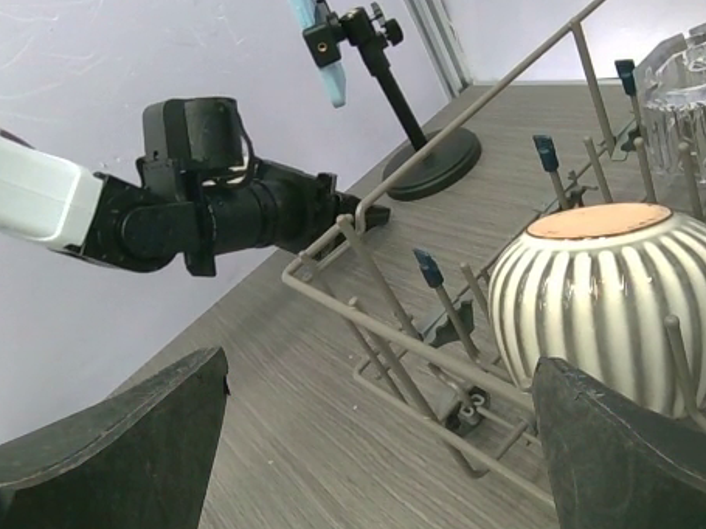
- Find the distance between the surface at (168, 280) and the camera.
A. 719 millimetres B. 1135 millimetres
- A. 719 millimetres
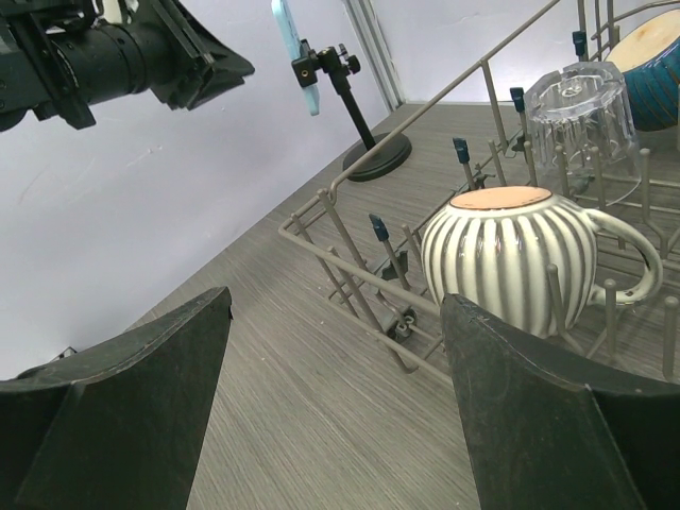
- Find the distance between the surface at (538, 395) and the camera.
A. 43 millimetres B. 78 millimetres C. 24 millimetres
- B. 78 millimetres
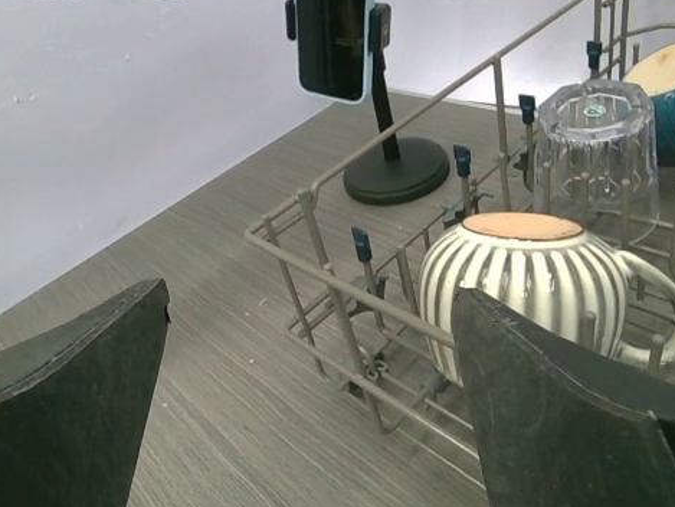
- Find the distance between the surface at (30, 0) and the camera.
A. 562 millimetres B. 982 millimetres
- A. 562 millimetres
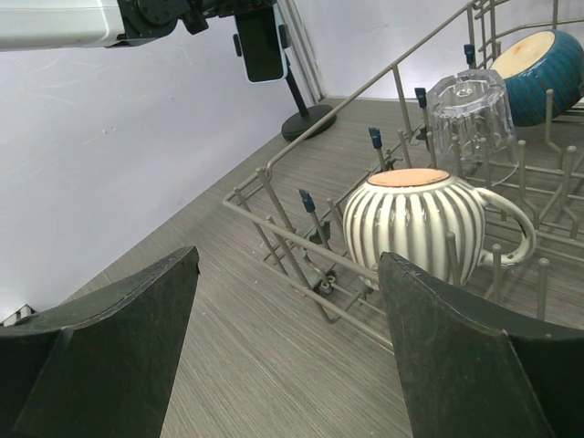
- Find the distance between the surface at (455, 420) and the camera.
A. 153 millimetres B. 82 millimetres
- B. 82 millimetres
